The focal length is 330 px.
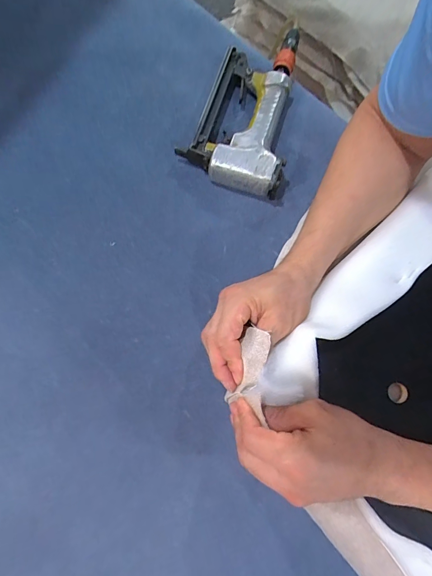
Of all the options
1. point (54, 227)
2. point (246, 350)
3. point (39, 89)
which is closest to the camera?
point (246, 350)

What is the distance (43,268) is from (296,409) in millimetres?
346

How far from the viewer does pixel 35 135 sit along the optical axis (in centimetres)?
45.0

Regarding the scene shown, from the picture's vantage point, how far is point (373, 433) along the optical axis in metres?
0.278

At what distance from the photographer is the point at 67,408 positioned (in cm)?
38.3

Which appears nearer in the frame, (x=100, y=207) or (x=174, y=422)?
(x=174, y=422)

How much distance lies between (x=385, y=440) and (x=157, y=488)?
0.816 feet

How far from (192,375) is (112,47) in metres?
0.511

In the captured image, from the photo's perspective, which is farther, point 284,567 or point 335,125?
point 335,125

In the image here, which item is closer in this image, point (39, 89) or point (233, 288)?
point (233, 288)

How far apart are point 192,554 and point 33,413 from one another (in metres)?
0.235

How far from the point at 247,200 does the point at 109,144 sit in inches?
8.14

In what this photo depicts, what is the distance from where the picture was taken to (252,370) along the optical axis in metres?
0.325

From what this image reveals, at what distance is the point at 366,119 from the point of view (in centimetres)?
38.6

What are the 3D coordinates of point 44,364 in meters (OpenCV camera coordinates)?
(-0.203, 0.090, 0.394)

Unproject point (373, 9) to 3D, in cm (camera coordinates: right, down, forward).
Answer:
(43.0, -76.2, 91.2)

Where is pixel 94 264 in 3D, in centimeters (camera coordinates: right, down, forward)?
(-15.4, -3.0, 42.2)

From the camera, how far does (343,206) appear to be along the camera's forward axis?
0.366 meters

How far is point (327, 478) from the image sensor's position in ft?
0.836

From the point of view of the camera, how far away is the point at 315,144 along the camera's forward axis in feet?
1.523

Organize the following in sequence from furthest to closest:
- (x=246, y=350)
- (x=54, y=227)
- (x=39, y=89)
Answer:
1. (x=39, y=89)
2. (x=54, y=227)
3. (x=246, y=350)

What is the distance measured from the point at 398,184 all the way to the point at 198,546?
0.463 meters

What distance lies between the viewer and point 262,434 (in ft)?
0.914
